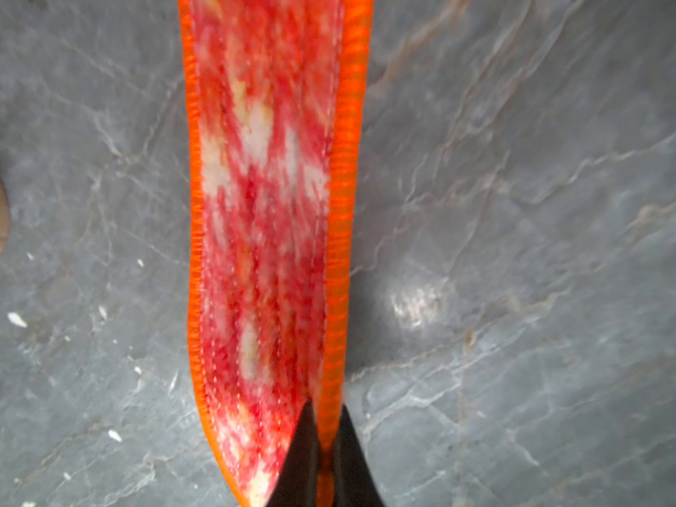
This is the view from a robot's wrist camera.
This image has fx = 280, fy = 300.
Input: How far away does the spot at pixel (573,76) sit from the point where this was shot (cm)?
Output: 9.0 centimetres
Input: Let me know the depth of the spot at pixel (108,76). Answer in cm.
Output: 8.4 centimetres
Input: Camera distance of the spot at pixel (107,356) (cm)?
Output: 10.6 centimetres
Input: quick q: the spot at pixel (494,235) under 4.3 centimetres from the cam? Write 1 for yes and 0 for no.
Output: 0
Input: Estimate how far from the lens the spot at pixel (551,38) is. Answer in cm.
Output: 8.7 centimetres
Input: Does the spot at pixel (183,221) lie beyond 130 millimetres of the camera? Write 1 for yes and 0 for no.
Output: 0
